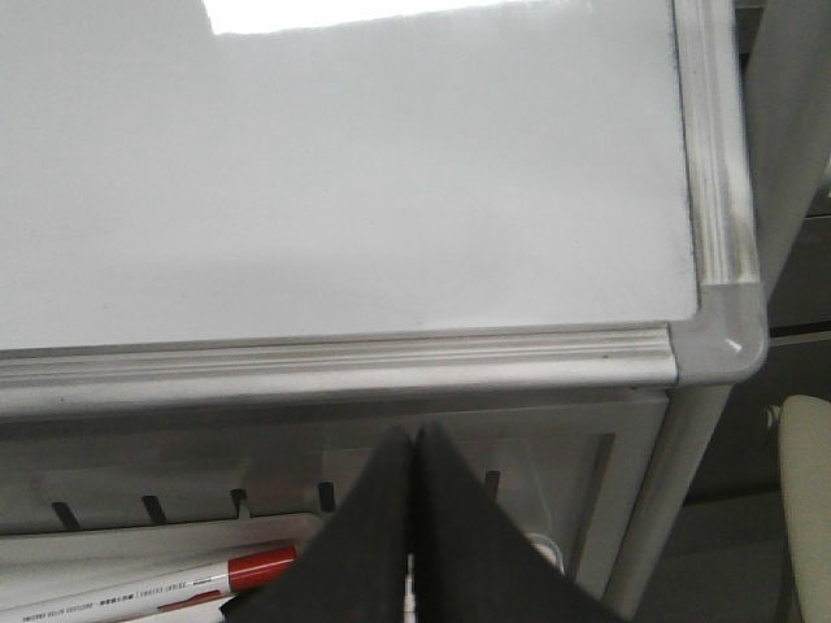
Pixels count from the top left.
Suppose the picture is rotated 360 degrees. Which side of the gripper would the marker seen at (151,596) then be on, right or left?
Left

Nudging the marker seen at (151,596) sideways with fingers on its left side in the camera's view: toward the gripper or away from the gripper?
Toward the gripper

